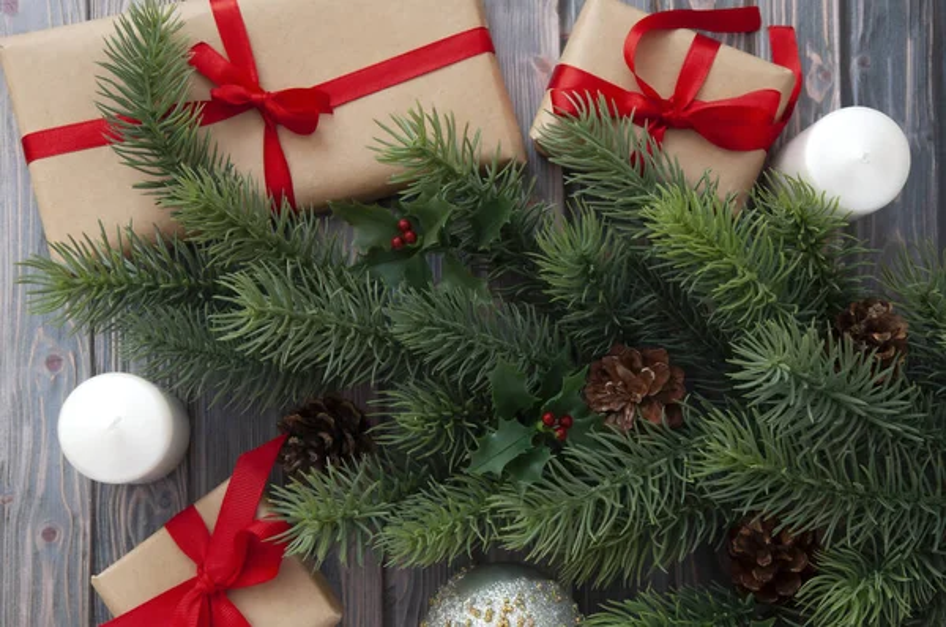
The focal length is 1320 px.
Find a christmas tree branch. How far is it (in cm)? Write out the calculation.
Location: (119, 278)
Endpoints: (21, 282), (219, 268)
Size in the image = √((219 - 21)² + (282 - 268)²) = 198 px
Physical size ≈ 10.0 cm
Depth = focal length · physical size / size in the image = 1320 · 10.0 / 198 = 66.7 cm
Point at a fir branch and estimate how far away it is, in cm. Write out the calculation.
Location: (610, 508)
Endpoints: (502, 528), (696, 493)
Size in the image = √((696 - 502)² + (528 - 493)²) = 197 px
Physical size ≈ 9.1 cm
Depth = focal length · physical size / size in the image = 1320 · 9.1 / 197 = 61.0 cm
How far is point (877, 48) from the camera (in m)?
0.798
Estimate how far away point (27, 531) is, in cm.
78.6
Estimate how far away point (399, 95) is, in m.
0.746
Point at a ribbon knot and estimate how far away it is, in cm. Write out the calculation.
Location: (694, 73)
Endpoints: (549, 85), (798, 82)
Size in the image = √((798 - 549)² + (85 - 82)²) = 249 px
Physical size ≈ 13.9 cm
Depth = focal length · physical size / size in the image = 1320 · 13.9 / 249 = 73.7 cm
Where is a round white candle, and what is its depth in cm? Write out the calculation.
Location: (123, 430)
Endpoints: (59, 419), (188, 440)
Size in the image = √((188 - 59)² + (440 - 419)²) = 131 px
Physical size ≈ 7.0 cm
Depth = focal length · physical size / size in the image = 1320 · 7.0 / 131 = 70.5 cm
